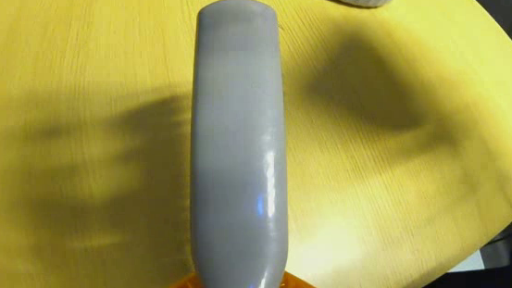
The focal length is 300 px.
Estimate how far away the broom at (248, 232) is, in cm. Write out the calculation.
Real size ~ 3.6 cm
Edge pixels: (192, 232), (287, 232)
Size in pixels = 287 - 192 = 95 px
Depth = focal length * real size / size in pixels = 300 * 3.6 / 95 = 11.4 cm
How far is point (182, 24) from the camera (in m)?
0.312
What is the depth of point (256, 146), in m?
0.109
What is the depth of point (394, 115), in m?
0.305
